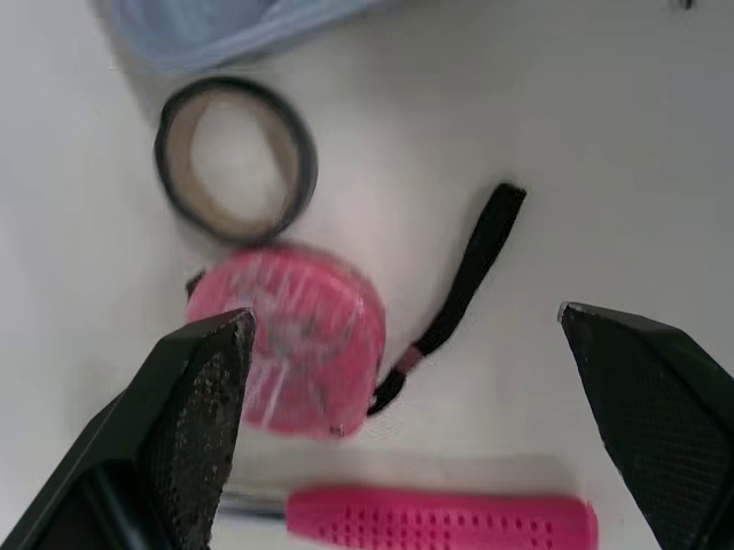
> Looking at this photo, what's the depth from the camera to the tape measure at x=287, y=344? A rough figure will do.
0.12 m from the camera.
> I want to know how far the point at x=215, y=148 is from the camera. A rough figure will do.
It's about 0.12 m away.
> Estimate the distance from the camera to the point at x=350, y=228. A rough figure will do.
Estimated at 0.12 m.
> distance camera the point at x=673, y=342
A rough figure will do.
0.07 m or so.
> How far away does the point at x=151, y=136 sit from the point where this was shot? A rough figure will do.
0.12 m from the camera.
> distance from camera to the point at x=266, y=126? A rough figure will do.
Estimated at 0.11 m.
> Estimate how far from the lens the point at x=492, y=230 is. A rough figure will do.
Approximately 0.11 m.
